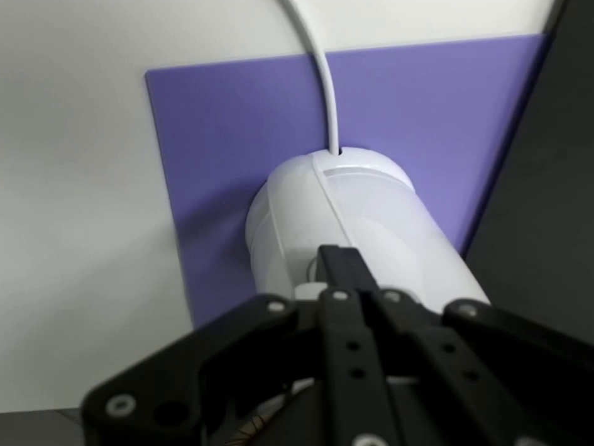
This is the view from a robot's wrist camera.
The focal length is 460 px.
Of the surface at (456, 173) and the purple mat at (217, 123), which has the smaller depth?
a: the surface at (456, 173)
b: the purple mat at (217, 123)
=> b
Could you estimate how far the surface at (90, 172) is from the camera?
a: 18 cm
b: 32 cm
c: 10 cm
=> b
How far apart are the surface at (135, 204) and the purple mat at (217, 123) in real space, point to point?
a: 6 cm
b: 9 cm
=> b
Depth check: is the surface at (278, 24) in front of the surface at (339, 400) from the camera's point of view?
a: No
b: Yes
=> a
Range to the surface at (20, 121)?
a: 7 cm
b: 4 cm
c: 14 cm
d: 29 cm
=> d
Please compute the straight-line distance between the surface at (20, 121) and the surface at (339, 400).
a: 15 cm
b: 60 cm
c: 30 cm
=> c
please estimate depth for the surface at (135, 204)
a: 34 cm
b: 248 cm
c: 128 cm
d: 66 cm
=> a
